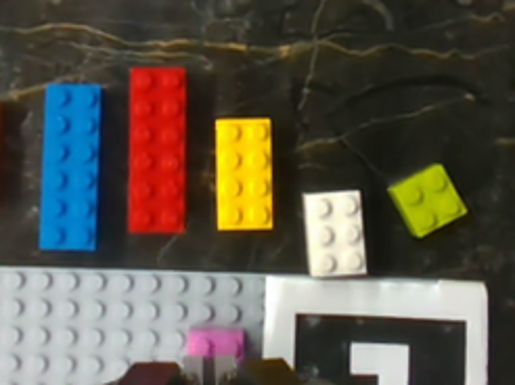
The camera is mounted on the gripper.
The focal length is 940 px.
Side to side, the width of the small white brick seen at (333, 214) is about 1.6 centimetres.
The length of the small white brick seen at (333, 214) is about 2.3 centimetres.
Judging by eye, the small white brick seen at (333, 214) is 27.5 centimetres from the camera.
